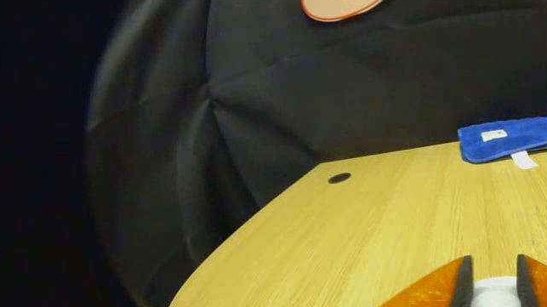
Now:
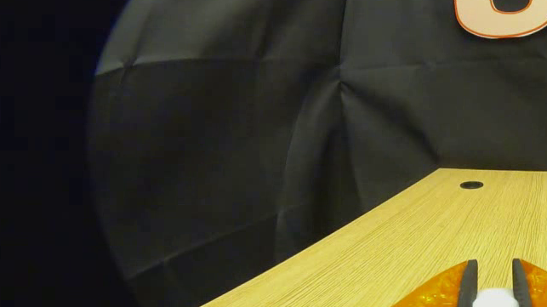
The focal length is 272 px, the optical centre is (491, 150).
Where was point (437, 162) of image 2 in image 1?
[316, 159]
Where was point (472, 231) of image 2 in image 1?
[317, 233]
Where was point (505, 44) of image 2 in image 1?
[352, 23]
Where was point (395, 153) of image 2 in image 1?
[274, 157]
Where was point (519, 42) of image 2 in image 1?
[364, 18]
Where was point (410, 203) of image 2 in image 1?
[278, 209]
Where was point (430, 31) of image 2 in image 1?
[283, 27]
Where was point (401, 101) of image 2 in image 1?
[266, 104]
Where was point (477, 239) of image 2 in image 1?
[319, 243]
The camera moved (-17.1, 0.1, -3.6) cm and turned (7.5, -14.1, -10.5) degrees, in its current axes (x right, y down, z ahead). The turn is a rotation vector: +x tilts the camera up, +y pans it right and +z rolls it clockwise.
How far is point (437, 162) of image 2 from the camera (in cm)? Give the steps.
In image 1: (316, 159)
Lens distortion: too large to triangulate
Depth by eye ≈ 79.7 cm
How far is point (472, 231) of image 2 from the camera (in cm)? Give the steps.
In image 1: (317, 233)
Lens distortion: too large to triangulate
Depth by eye ≈ 40.1 cm
